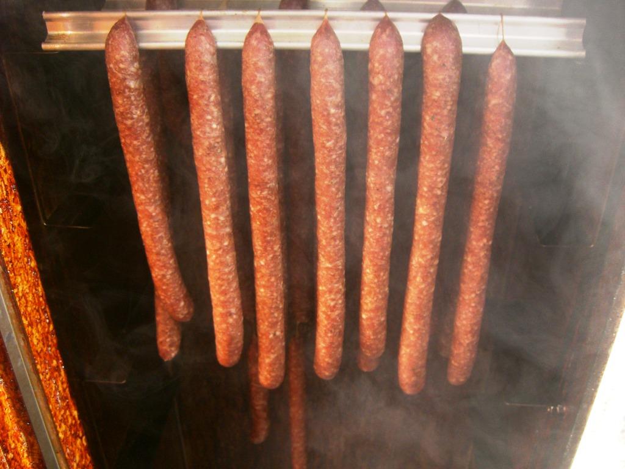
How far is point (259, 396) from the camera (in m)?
1.14
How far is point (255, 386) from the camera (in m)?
1.14
